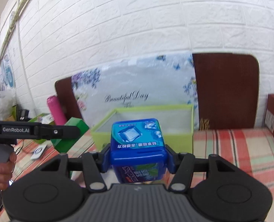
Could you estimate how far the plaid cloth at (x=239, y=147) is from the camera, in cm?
28.7 cm.
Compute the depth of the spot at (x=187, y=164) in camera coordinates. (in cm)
7.7 cm.
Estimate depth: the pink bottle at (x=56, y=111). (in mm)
594 mm.
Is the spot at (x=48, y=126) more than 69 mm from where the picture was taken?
Yes.
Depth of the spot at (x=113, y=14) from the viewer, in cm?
38.9 cm.
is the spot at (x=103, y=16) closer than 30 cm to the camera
No.
